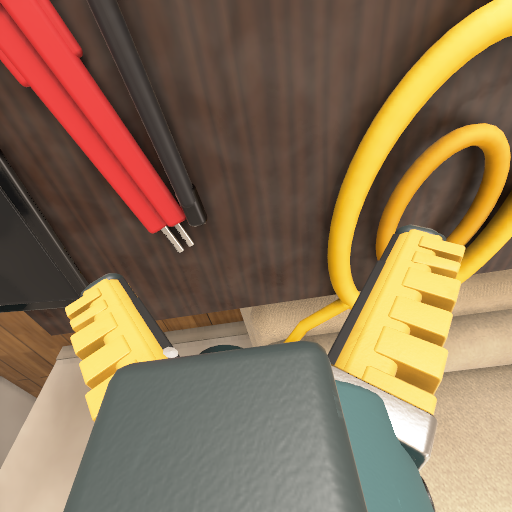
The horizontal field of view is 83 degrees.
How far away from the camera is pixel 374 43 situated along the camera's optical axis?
8.40 inches

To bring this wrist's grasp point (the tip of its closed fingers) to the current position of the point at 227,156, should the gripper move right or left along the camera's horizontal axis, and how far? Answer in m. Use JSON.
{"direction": "left", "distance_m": 0.027}

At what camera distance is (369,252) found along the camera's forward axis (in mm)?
349

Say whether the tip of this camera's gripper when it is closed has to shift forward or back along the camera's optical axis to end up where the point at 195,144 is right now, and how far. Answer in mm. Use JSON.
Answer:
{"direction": "forward", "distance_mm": 126}

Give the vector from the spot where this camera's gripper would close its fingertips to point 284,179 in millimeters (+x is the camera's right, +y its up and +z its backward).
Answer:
(27, 84, -152)

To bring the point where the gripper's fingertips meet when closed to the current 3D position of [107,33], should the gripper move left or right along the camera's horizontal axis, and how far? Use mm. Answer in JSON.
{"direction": "left", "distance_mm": 100}

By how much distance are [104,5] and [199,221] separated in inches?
6.66

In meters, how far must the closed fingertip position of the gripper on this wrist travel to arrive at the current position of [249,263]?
0.22

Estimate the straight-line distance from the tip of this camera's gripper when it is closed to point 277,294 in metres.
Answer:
0.27

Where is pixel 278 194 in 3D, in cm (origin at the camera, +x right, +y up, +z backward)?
(2.3, 6.3, -29.3)

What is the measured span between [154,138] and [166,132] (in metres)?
0.01

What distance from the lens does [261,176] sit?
0.28 m

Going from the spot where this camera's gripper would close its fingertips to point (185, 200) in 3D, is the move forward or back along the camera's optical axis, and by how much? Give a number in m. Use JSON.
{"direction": "forward", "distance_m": 0.143}

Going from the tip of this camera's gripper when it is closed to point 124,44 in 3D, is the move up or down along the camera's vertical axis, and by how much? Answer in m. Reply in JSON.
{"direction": "up", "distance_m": 0.153}

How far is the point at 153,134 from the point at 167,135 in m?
0.01

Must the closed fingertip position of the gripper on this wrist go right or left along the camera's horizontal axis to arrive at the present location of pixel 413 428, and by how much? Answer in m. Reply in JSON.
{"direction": "right", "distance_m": 0.032}

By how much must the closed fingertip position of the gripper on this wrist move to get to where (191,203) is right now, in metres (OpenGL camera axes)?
(-0.063, 0.059, -0.146)

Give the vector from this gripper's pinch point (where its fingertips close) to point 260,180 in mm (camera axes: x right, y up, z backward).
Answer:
(3, 83, -152)

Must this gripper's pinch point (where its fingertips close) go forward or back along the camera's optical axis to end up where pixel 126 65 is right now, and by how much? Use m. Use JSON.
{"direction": "forward", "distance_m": 0.073}

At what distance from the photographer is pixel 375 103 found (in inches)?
9.46
